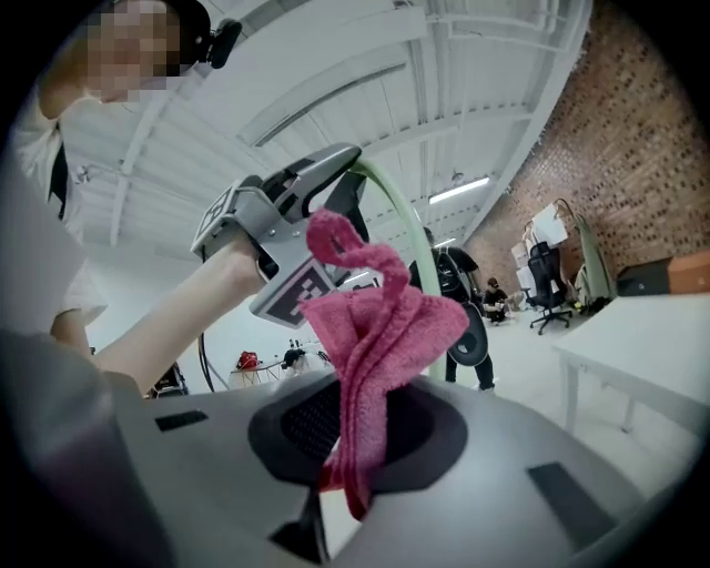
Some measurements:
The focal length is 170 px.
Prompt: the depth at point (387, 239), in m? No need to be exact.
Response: about 4.7 m

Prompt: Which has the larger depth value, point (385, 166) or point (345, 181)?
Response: point (385, 166)

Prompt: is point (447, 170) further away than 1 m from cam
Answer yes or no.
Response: yes

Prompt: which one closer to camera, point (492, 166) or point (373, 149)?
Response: point (373, 149)

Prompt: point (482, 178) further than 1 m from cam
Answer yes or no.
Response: yes

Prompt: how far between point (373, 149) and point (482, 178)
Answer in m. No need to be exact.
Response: about 2.0 m

